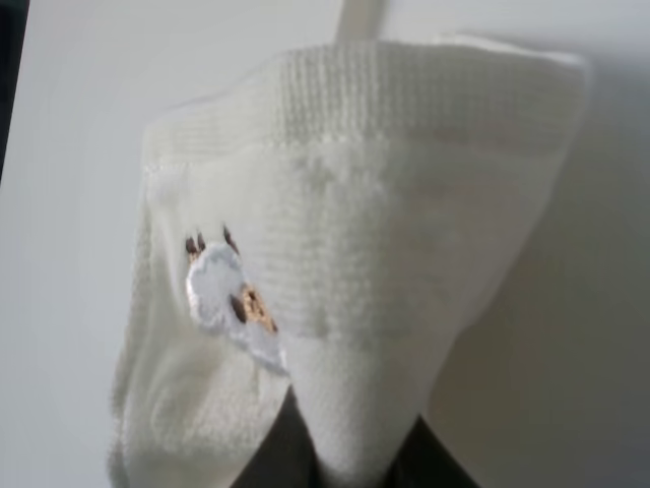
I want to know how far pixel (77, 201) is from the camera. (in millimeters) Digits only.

378

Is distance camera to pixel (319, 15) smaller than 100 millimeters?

Nope.

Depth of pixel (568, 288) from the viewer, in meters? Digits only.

0.162

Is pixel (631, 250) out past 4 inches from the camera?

Yep.

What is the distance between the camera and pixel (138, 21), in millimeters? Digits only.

328

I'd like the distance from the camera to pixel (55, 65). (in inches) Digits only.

16.0

